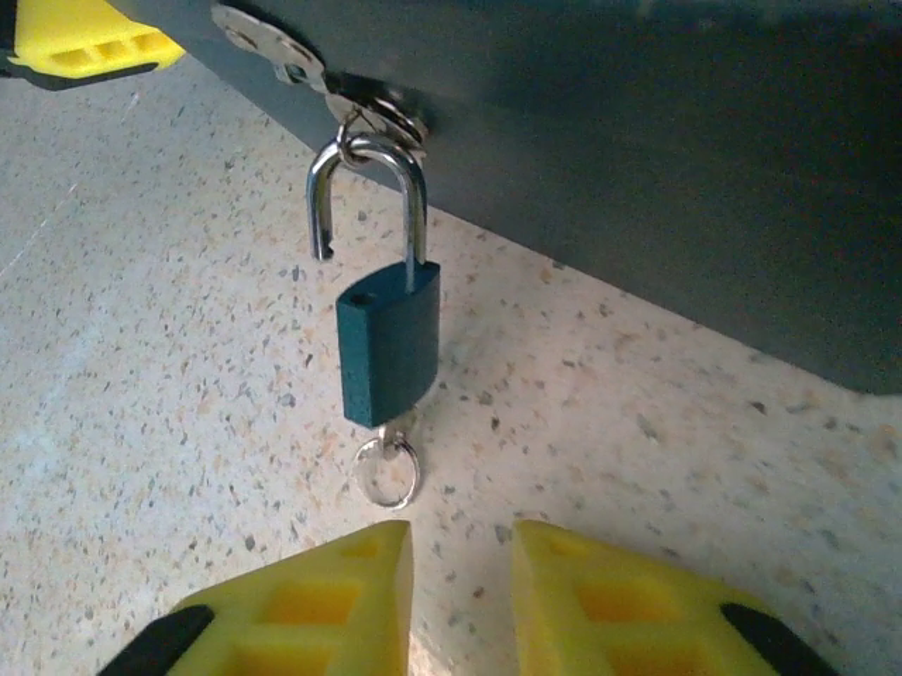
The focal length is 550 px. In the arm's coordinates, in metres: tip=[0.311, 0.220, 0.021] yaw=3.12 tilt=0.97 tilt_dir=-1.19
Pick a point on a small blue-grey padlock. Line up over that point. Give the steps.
Small blue-grey padlock: at (386, 310)
Going straight down, the gripper lands at: (495, 551)
Error right in the picture ~ -0.002 m
Error up in the picture ~ 0.036 m
Picture right, in the arm's axes = (cos(yaw), sin(yaw)) = (cos(3.12), sin(3.12)) = (-1.000, 0.022)
Picture up, in the arm's axes = (-sin(yaw), cos(yaw)) = (-0.022, -1.000)
Move = error right * picture right + error up * picture up = -0.002 * (-1.000, 0.022) + 0.036 * (-0.022, -1.000) = (0.001, -0.036) m
Target = tip + move = (0.311, 0.220) + (0.001, -0.036) = (0.312, 0.184) m
Distance to move = sqrt(0.001**2 + (-0.036)**2) = 0.036 m
Already lined up (within 0.02 m)? 0.036 >= 0.02, so no
